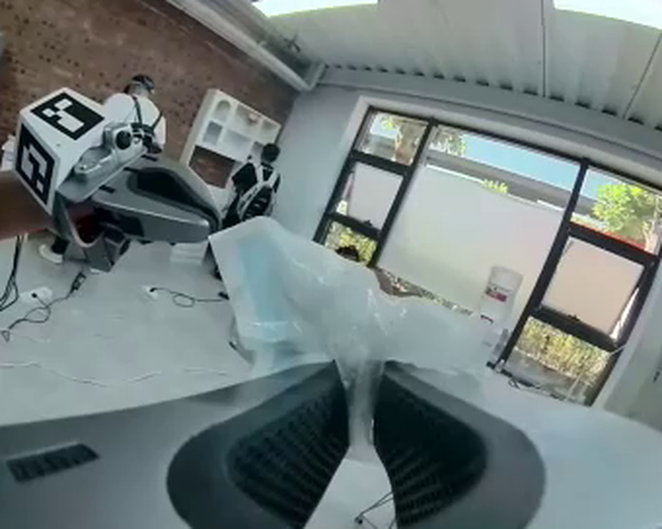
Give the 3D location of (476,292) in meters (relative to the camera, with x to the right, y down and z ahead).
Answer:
(1.973, 0.437, 3.779)

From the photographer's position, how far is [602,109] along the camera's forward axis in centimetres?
227.0

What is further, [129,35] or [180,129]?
[180,129]

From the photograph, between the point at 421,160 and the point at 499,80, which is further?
the point at 421,160

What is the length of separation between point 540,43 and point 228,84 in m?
4.505

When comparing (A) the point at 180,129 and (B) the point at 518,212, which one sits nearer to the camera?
(B) the point at 518,212

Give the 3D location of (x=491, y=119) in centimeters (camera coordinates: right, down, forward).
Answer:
(211.0, -186.2, 319.0)

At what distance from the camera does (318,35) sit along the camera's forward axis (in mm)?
3582

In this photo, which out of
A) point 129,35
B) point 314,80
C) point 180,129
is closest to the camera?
point 129,35

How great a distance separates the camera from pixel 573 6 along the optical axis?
3.158 feet

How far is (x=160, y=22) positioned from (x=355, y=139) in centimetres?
362.4

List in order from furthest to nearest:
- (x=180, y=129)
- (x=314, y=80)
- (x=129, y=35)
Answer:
(x=314, y=80) > (x=180, y=129) > (x=129, y=35)

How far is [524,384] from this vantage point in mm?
3301

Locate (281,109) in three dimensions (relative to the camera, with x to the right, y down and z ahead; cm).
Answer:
(-100.6, -291.4, 508.4)

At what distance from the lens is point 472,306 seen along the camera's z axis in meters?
3.813

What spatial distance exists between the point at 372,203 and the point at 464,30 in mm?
2945

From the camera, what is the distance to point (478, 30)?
214.3 cm

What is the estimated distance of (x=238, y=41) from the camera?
3664 millimetres

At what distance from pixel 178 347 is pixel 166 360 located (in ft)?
0.780

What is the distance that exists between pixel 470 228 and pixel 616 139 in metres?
2.212

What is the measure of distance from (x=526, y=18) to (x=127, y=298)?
4771mm

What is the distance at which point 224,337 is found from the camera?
3.116m

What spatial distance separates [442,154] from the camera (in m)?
4.033
